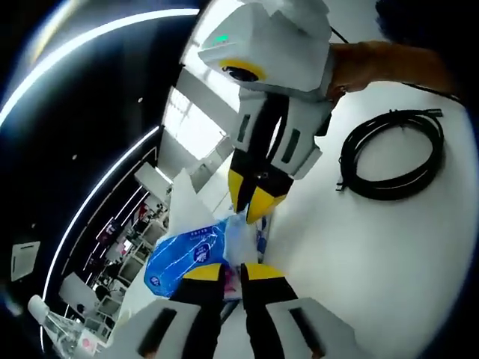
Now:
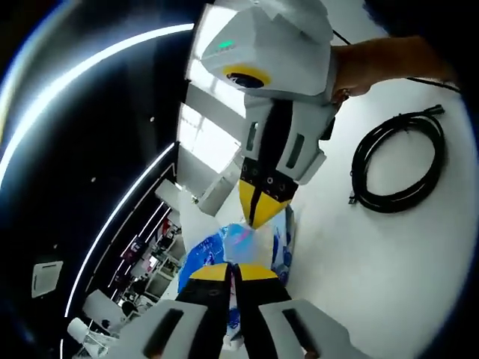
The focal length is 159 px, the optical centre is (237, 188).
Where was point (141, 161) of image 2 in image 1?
[124, 143]
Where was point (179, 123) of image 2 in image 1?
[166, 107]
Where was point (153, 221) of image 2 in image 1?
[130, 204]
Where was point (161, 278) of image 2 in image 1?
[134, 262]
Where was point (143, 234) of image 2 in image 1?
[119, 217]
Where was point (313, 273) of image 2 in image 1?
[295, 261]
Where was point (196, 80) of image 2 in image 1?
[190, 65]
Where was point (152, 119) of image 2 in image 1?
[140, 99]
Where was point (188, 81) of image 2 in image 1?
[182, 65]
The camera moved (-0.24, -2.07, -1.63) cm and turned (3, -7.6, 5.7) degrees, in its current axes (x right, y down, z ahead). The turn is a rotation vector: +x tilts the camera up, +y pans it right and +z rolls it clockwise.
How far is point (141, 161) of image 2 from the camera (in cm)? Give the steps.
Match in image 1: (124, 143)
Lens distortion: too large to triangulate
Depth by eye ≈ 377.3 cm
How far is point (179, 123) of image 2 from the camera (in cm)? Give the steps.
Match in image 1: (166, 107)
Lens distortion: too large to triangulate
Depth by eye ≈ 399.5 cm
